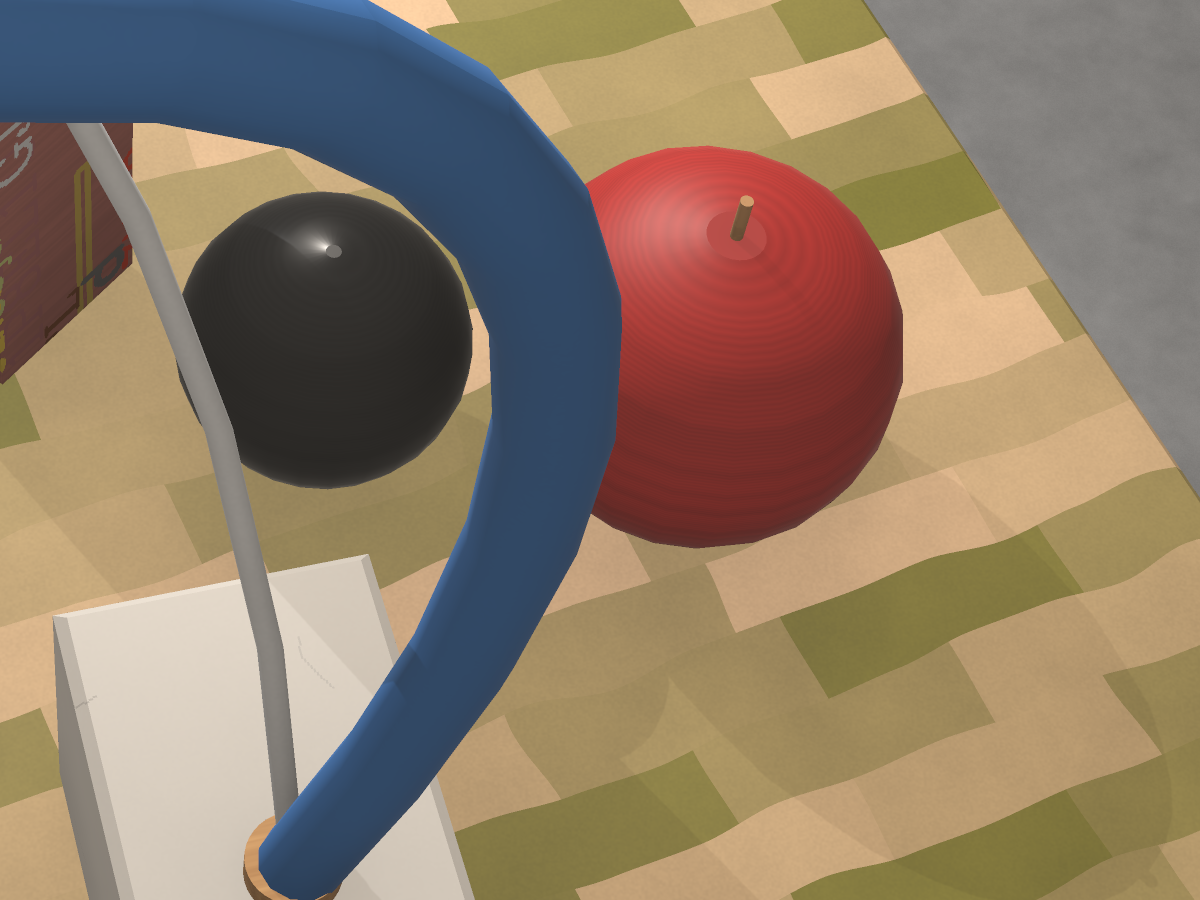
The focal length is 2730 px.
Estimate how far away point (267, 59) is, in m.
0.209
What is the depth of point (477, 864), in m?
0.500
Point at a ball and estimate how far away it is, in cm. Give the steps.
Location: (330, 337)
Endpoints: (288, 195), (386, 474)
Span in pixels = sqrt((386 - 288)^2 + (474 - 195)^2) = 296 px
Actual span: about 5.5 cm
Distance from the camera = focal length * actual span / span in pixels = 2730 * 5.5 / 296 = 50.7 cm
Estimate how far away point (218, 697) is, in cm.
44.1
